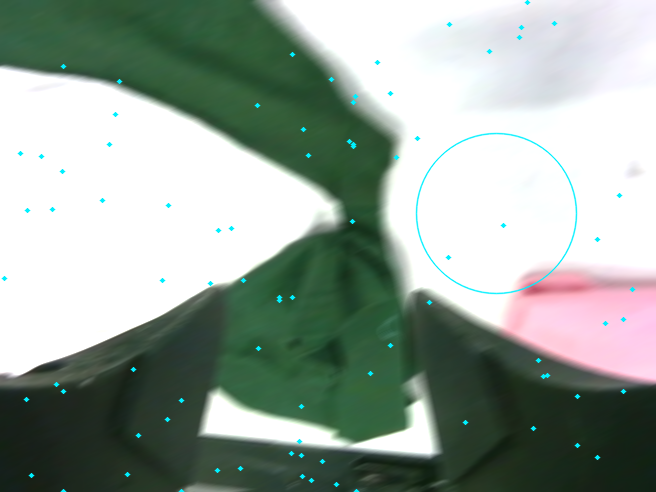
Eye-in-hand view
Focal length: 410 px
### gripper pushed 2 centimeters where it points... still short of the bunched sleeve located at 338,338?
Yes.

